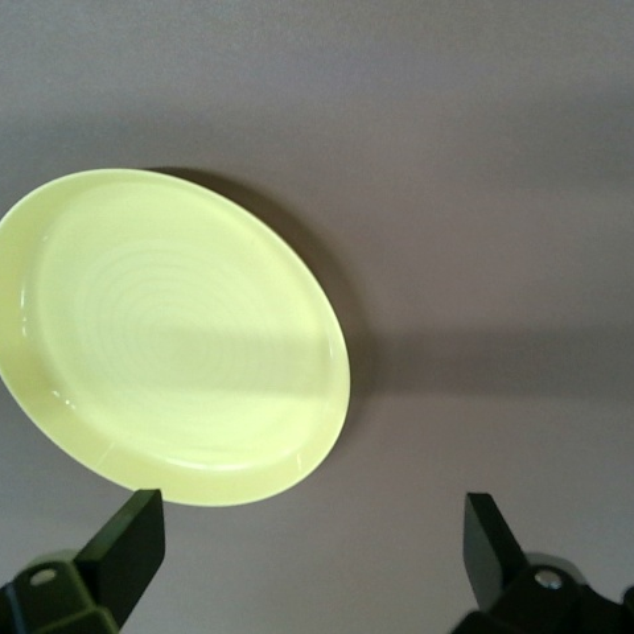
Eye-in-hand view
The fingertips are 9.6 cm off the tabletop.
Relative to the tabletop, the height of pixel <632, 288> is 0.0 cm.
